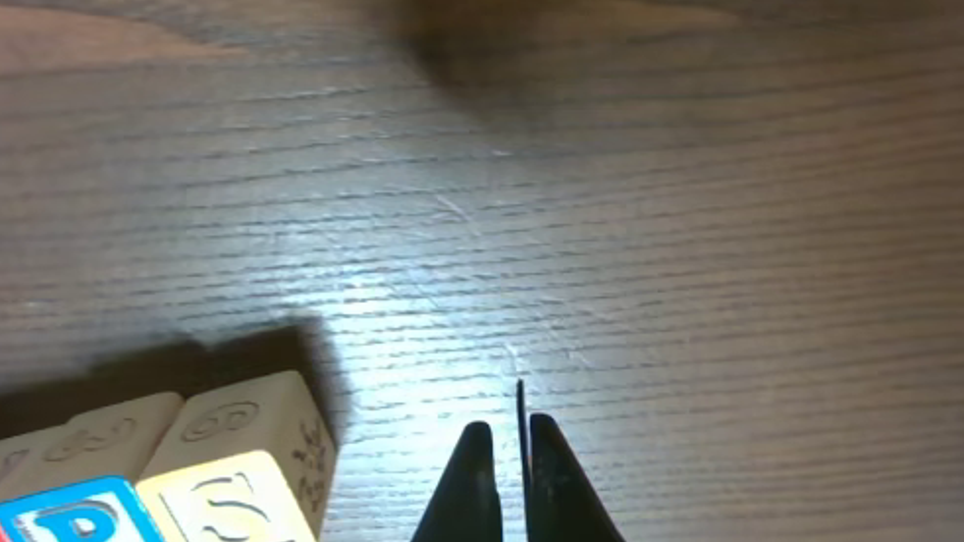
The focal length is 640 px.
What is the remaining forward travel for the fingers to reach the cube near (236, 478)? That'd be 27mm.
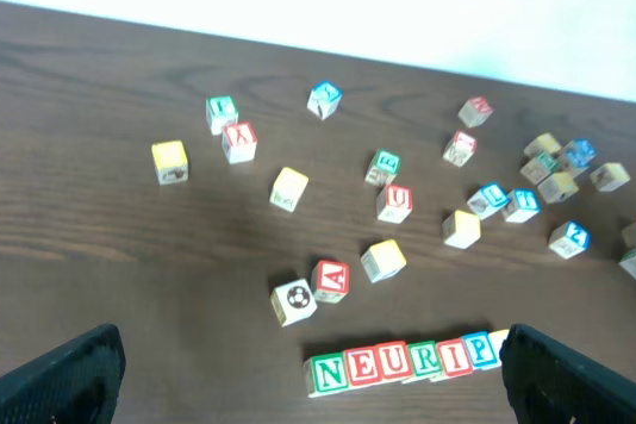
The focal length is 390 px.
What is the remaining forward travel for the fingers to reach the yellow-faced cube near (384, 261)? That'd be 254mm.
